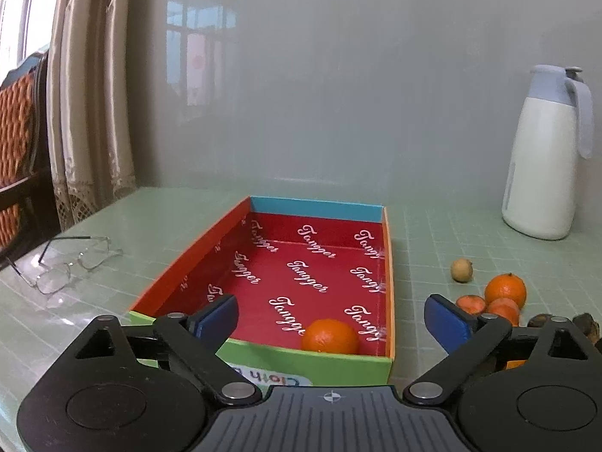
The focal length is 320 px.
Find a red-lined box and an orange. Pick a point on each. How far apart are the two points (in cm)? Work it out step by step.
Red-lined box: at (264, 234), depth ≈ 40.5 cm
Orange: at (330, 335), depth ≈ 20.3 cm
Offset in the image plane ≈ 10.5 cm
Depth offset = 40.5 − 20.3 = 20.2 cm
Total distance = √(offset in the image plane² + depth offset²) = √(10.5² + 20.2²) = 22.8 cm
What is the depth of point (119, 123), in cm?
56.7
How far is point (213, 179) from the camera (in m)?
0.65
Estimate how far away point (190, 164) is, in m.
0.64
